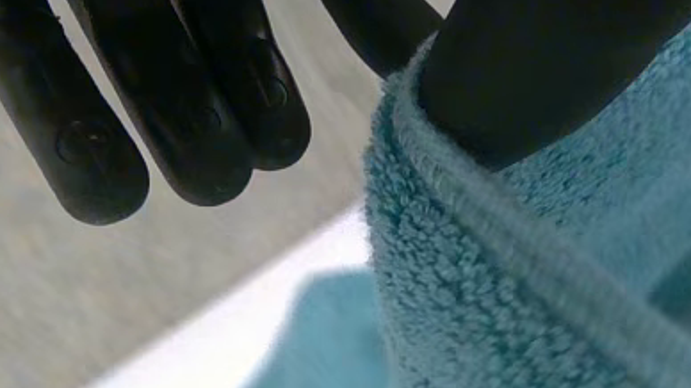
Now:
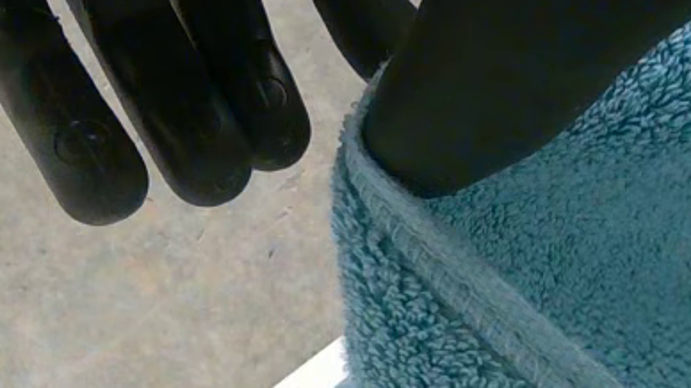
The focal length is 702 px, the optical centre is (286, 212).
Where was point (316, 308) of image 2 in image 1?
[191, 274]
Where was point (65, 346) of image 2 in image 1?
out of view
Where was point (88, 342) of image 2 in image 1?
out of view
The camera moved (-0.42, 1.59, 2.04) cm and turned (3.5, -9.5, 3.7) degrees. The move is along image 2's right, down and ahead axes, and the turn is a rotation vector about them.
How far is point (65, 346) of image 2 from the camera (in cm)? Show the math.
Same point in image 1: out of view, so can't triangulate
Depth by eye ≈ 61.0 cm
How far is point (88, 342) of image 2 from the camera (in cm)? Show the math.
Same point in image 1: out of view, so can't triangulate
Depth by eye ≈ 61.3 cm
